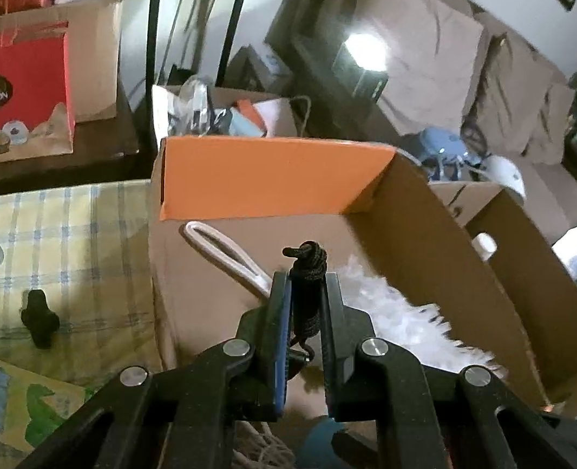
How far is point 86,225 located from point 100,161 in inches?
13.67

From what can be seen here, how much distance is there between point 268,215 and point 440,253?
176mm

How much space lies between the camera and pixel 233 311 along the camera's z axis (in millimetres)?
267

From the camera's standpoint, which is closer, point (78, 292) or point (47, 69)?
point (78, 292)

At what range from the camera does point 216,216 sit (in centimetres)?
31.7

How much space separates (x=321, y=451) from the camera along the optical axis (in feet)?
0.664

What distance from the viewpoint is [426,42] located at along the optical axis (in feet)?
2.645

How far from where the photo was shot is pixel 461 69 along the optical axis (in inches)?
35.98

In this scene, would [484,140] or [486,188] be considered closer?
[486,188]

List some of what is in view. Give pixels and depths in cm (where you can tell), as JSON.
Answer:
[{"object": "black cord lanyard", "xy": [307, 284]}, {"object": "open cardboard box", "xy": [262, 175], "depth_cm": 29.7}, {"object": "yellow plaid cloth", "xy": [51, 240], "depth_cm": 24.8}, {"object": "small black knob", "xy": [38, 316], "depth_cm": 19.0}]

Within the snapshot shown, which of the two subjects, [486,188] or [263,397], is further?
[486,188]

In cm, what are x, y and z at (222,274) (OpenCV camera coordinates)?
(-5.7, 3.5, 28.4)

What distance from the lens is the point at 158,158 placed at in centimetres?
23.2

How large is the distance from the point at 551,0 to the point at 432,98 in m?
1.289

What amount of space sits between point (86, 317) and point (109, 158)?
1.412 feet

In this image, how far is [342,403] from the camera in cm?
7.0

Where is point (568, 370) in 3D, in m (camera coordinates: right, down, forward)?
(0.412, 0.222, 0.341)

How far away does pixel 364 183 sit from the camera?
0.350 meters
